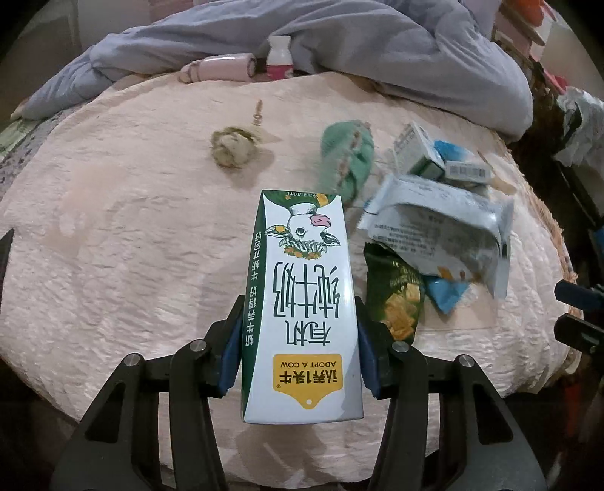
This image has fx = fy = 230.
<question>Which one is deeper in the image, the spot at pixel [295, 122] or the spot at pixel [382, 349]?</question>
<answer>The spot at pixel [295, 122].</answer>
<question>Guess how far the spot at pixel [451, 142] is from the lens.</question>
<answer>Around 297 mm.</answer>
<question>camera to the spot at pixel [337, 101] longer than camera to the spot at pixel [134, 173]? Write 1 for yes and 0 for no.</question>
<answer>1</answer>
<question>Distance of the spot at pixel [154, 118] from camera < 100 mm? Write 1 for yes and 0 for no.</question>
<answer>0</answer>
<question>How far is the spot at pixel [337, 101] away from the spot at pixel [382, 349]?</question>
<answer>Around 384 mm.</answer>
